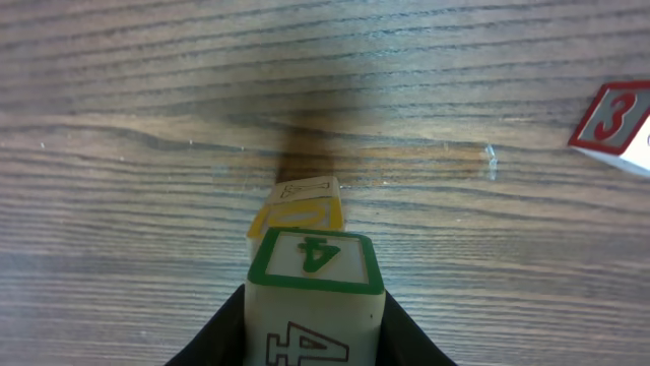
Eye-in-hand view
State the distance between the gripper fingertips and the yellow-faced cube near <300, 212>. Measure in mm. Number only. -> 32
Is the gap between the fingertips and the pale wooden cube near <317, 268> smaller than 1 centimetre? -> No
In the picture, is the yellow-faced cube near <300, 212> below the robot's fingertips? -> No
